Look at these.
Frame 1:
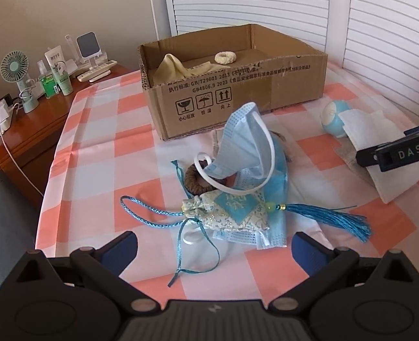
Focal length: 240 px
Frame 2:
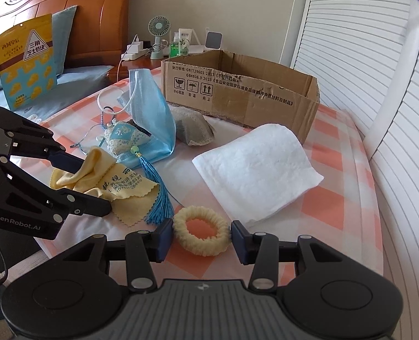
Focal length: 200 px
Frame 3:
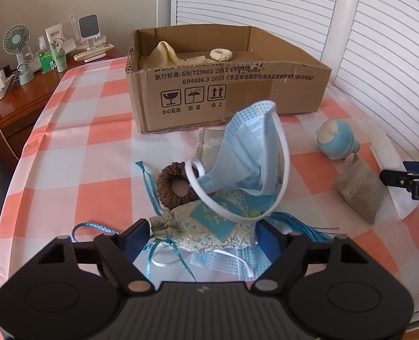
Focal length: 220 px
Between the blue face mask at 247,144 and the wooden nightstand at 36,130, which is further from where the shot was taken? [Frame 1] the wooden nightstand
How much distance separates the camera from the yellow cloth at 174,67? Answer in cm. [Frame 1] approximately 37.1 centimetres
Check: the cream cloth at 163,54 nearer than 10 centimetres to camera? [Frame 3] no
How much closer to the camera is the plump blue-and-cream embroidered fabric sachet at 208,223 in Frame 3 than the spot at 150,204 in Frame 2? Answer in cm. 4.7 centimetres
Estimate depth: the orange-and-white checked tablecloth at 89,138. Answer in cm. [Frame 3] approximately 22.5 centimetres
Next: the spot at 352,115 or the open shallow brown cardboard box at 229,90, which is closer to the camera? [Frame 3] the open shallow brown cardboard box at 229,90
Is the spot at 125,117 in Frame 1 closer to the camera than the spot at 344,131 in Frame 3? no
